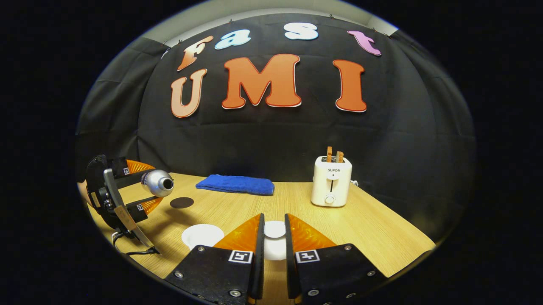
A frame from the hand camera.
Operator: Give the depth of the spot at pixel <213, 151> relative to the camera. In centimetres, please.
Robot: 69.4 cm, roughly.
Operator: what is distance of the spot at pixel <246, 60> to the camera
In centimetres, please.
Robot: That's 53.6 cm.
Operator: Depth-wise, how much farther is the spot at pixel <212, 104> than the spot at pixel <328, 90>? In centimetres, please.
Robot: The spot at pixel <212, 104> is 10.9 cm farther back.
Operator: Depth-wise, the spot at pixel <207, 152> or the spot at pixel <240, 237>: which comes first?
Robot: The spot at pixel <240, 237>, I think.
Operator: Please report the distance between the lens and the spot at pixel <264, 144>. In centimetres, please.
Robot: Looks like 64.7 cm.
Operator: what's the real distance the spot at pixel <246, 60> to the spot at pixel <328, 90>
In centimetres, please.
Robot: 45.7 cm or so.
